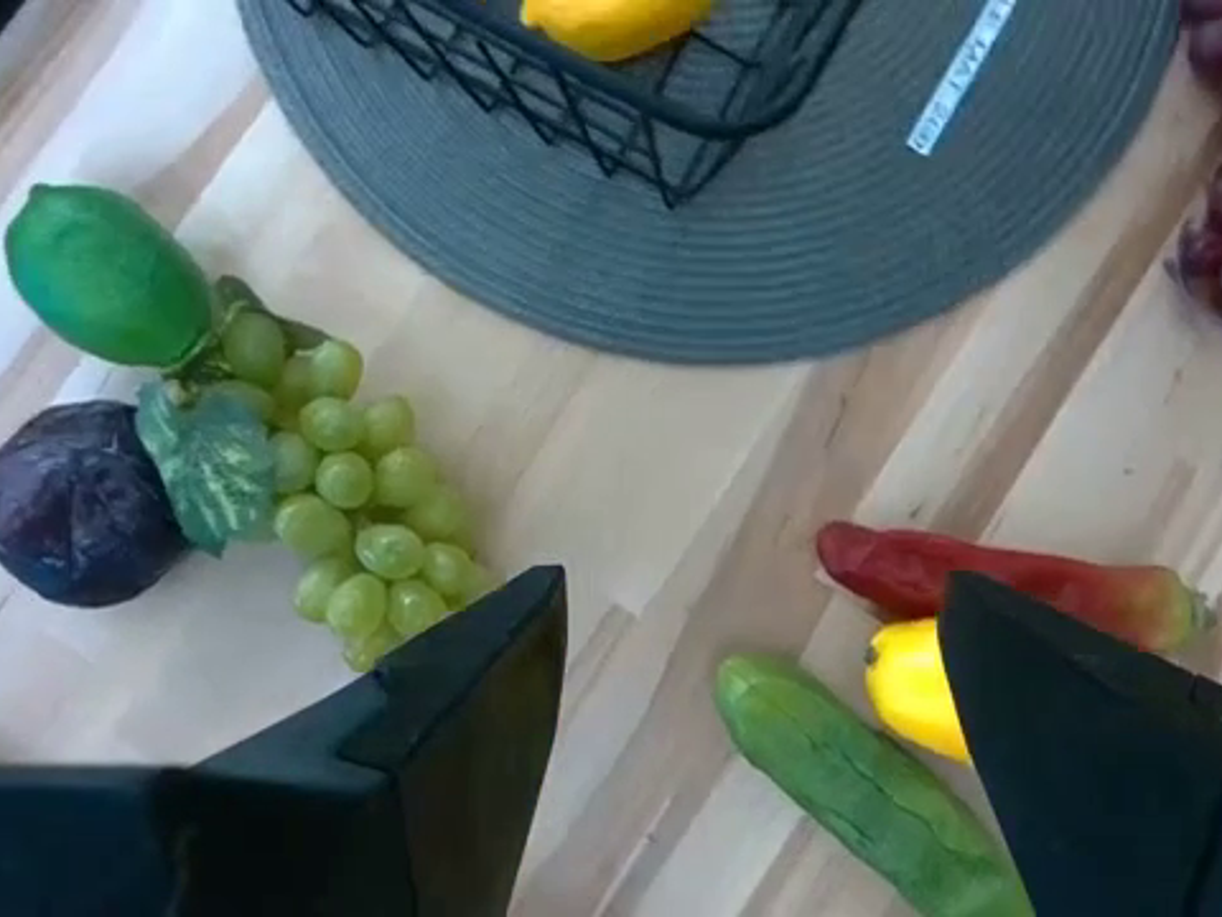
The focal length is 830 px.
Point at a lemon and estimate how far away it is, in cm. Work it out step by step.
Location: (910, 689)
Opposite edges: (893, 625), (924, 749)
Size in pixels = √((924 - 893)² + (749 - 625)²) = 128 px
Real size ≈ 4.0 cm
Distance from the camera = focal length × real size / size in pixels = 830 × 4.0 / 128 = 25.9 cm
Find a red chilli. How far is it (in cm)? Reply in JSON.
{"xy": [1067, 584], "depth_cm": 27.4}
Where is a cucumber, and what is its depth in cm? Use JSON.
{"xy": [856, 790], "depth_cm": 26.6}
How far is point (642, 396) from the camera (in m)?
0.305
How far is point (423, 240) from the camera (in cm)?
30.4
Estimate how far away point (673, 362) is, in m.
0.306
